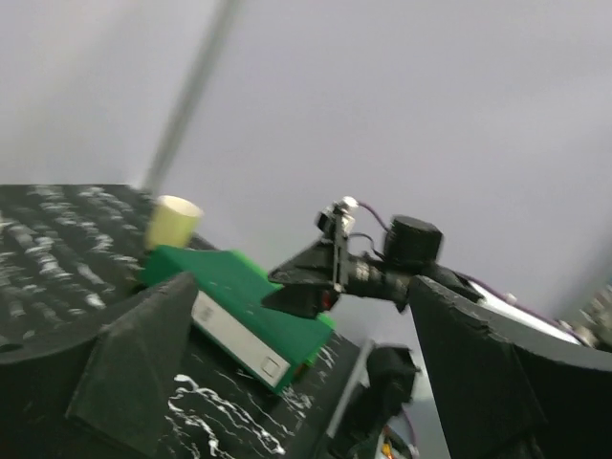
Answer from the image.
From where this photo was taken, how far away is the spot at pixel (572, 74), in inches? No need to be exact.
29
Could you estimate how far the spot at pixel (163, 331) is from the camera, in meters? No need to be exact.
0.12
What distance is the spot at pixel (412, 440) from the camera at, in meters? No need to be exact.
0.66
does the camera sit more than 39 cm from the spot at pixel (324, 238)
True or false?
true
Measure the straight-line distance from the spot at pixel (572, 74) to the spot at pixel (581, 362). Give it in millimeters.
888
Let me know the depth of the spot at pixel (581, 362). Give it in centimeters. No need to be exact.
6
